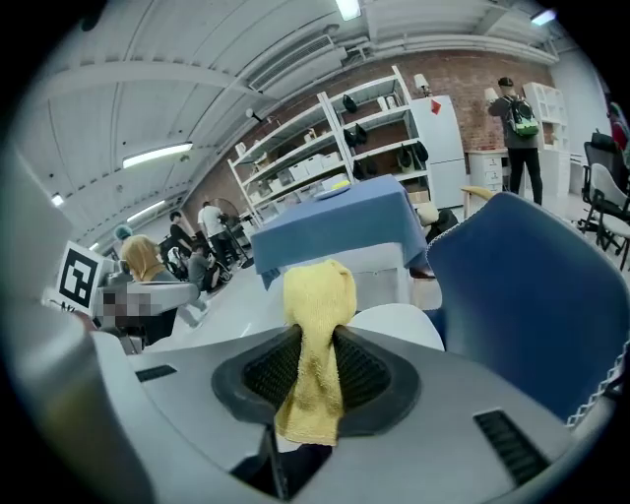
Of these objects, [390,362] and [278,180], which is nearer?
[390,362]

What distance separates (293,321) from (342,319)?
0.125ft

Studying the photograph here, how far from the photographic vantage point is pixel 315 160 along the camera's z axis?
76.24 inches

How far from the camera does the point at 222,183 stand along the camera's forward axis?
3335 millimetres

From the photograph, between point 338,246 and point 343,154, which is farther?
point 343,154

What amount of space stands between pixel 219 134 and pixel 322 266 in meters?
4.118

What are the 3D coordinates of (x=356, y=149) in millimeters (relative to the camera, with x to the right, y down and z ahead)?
(652, -1733, 2104)

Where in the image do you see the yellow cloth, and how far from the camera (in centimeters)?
(315, 346), 9.9 centimeters

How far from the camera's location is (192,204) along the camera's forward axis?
415.9 cm

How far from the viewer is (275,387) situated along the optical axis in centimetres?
6.9

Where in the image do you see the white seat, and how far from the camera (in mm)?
(399, 326), 408 mm

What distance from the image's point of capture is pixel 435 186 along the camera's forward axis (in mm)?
1613

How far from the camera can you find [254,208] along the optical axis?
271.1 cm

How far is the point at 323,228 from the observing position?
1.999 ft

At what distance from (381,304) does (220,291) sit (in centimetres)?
258.9

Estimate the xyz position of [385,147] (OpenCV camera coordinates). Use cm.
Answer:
(87.8, -138.2, 157.2)

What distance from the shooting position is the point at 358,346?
7.4 centimetres

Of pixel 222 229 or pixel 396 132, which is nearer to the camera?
pixel 396 132

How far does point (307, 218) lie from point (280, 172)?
2027 millimetres
